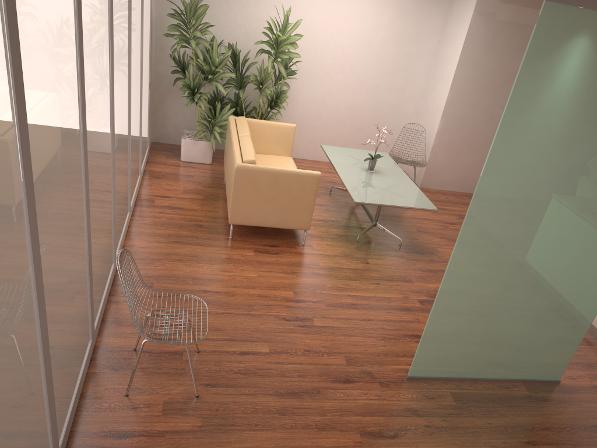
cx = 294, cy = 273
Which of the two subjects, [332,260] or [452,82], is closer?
[332,260]

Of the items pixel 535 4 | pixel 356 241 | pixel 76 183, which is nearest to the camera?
pixel 76 183

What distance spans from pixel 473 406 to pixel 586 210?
1548 mm

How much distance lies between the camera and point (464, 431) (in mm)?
3501

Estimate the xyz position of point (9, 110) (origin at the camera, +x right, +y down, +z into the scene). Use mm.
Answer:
(-927, -530, 1670)

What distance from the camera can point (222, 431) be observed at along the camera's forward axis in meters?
3.16

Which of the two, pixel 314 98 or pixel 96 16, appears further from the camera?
pixel 314 98

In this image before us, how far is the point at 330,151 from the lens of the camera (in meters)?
6.62

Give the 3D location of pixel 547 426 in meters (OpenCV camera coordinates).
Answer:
(1.80, 1.09, 3.68)

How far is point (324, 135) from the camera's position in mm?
7840

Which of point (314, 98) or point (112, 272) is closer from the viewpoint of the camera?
point (112, 272)

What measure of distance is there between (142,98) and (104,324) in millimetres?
3063

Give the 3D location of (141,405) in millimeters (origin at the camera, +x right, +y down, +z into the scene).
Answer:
(-963, 822, 3230)

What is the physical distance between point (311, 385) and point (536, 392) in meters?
1.80

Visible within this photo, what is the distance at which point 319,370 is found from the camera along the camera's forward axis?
379 cm

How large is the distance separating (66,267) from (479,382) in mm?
3054

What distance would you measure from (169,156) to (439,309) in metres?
4.88

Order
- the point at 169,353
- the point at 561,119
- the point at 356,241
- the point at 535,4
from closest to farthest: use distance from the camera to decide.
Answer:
the point at 561,119, the point at 169,353, the point at 356,241, the point at 535,4

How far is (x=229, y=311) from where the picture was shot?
424 cm

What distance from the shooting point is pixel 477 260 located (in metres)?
3.38

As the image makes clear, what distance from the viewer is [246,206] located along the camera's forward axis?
517 centimetres

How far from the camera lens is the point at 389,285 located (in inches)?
199

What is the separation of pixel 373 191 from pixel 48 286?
397 cm
